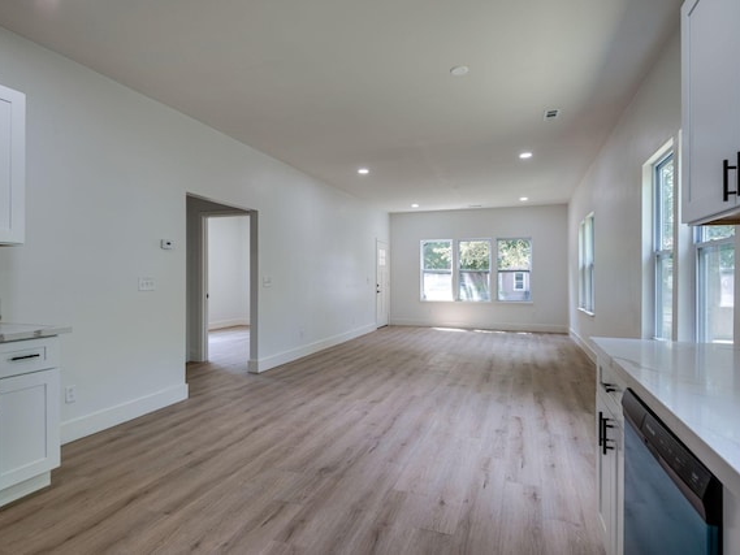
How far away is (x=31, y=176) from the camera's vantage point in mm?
2797

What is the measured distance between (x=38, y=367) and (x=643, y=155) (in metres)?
4.36

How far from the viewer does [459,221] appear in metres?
10.0

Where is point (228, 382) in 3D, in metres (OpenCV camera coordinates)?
(-1.60, 1.18, 4.73)

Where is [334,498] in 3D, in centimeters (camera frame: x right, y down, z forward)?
(-19, 120, 230)

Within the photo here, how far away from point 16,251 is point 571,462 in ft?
12.6

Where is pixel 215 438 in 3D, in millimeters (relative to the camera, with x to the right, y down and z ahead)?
(-1145, 1192, 3110)

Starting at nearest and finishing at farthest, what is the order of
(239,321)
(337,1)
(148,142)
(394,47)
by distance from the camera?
(337,1)
(394,47)
(148,142)
(239,321)

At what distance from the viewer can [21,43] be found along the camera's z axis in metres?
2.74

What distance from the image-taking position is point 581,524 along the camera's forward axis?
206cm

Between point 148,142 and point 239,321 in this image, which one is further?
point 239,321

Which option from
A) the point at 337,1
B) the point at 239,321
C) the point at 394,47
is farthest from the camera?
the point at 239,321

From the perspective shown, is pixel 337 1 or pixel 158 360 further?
pixel 158 360

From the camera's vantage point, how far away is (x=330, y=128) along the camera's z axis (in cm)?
439

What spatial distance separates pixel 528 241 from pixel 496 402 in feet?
20.6

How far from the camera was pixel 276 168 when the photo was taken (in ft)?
18.4

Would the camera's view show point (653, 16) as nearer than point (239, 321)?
Yes

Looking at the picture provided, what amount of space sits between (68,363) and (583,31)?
4.13m

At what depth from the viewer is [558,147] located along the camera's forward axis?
5080 mm

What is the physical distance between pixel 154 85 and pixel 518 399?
431 cm

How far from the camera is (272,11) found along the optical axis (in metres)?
2.46

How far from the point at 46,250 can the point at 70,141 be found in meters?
0.83

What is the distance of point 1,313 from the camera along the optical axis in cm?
262
